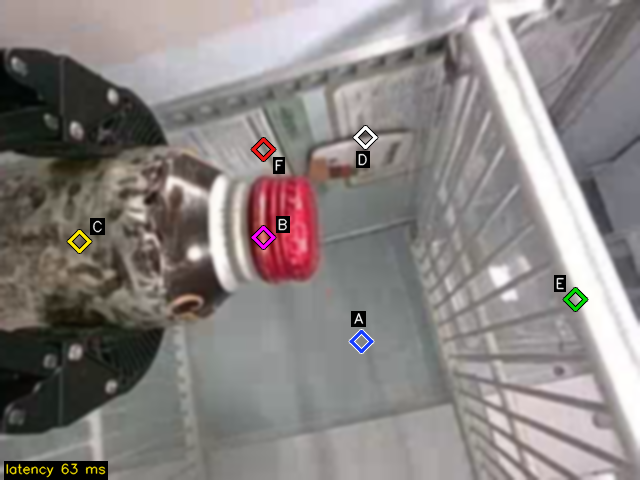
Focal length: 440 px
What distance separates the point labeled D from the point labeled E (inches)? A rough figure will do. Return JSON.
{"estimate_in": 7}
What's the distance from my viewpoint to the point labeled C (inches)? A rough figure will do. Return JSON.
{"estimate_in": 5}
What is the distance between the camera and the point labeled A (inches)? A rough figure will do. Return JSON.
{"estimate_in": 19}
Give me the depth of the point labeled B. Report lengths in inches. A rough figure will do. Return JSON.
{"estimate_in": 5}
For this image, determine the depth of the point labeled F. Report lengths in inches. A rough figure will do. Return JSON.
{"estimate_in": 10}
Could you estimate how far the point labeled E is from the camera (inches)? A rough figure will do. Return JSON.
{"estimate_in": 5}
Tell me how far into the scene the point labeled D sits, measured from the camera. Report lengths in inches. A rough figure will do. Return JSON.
{"estimate_in": 11}
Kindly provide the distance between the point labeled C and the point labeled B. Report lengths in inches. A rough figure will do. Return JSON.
{"estimate_in": 2}
